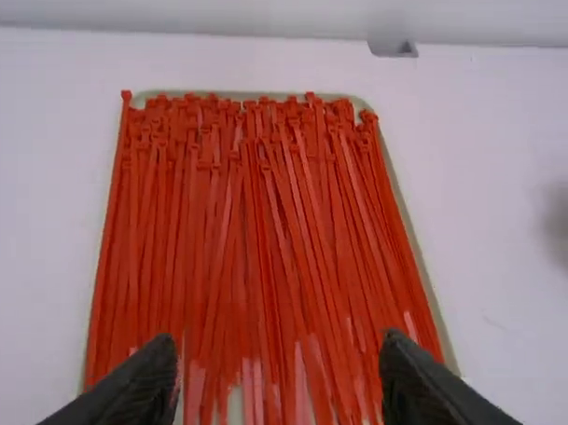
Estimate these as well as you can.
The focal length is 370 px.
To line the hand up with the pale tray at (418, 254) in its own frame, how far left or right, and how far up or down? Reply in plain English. In the gripper's own frame, pointing the fingers straight at the pale tray at (418, 254) calls for a shift of 121 mm to the right and 95 mm down.
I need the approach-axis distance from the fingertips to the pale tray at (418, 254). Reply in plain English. Ignoring sideways offset, the pale tray at (418, 254) is ahead of the fingertips along the gripper's pointing direction by 198 mm.
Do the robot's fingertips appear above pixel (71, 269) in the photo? No.
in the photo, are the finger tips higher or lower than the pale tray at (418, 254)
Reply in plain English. The finger tips are lower in the photo.
